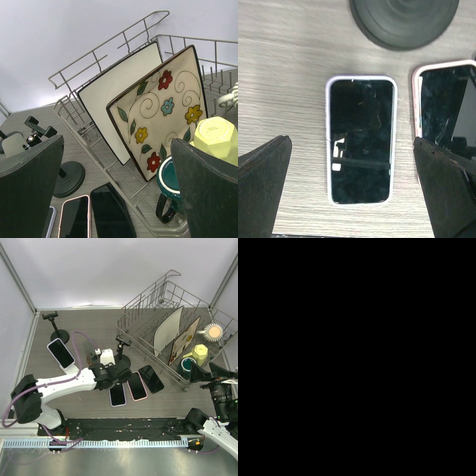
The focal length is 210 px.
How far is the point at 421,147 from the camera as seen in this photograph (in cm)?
13.4

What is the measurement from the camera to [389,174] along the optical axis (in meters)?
0.247

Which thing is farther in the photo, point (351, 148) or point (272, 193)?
point (351, 148)

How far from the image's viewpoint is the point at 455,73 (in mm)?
226

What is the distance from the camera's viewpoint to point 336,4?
0.210 meters

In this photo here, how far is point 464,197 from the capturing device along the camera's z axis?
0.082 m

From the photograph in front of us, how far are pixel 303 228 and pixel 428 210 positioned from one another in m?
0.196

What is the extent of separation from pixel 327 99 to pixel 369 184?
109mm

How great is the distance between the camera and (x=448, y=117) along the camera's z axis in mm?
237

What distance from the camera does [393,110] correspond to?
9.15 inches

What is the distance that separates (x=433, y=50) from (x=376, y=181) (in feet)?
0.527

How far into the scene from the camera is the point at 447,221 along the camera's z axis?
0.097 metres

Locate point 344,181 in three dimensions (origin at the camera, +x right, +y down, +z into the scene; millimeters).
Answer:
(-14, 72, 245)

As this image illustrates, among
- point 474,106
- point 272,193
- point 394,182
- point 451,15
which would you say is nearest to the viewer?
point 272,193

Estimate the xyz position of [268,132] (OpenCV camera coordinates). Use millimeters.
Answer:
(-96, 15, 232)

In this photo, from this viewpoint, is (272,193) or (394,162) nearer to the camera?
(272,193)

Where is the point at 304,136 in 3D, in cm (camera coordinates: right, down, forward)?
(-5.9, 2.0, 23.7)

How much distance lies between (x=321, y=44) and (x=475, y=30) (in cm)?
16.8

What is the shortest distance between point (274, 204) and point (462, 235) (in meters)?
0.097

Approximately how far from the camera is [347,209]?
0.263m

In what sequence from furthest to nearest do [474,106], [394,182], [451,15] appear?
[394,182] > [474,106] > [451,15]

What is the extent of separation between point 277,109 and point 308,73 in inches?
2.00

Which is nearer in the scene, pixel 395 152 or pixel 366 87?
pixel 366 87
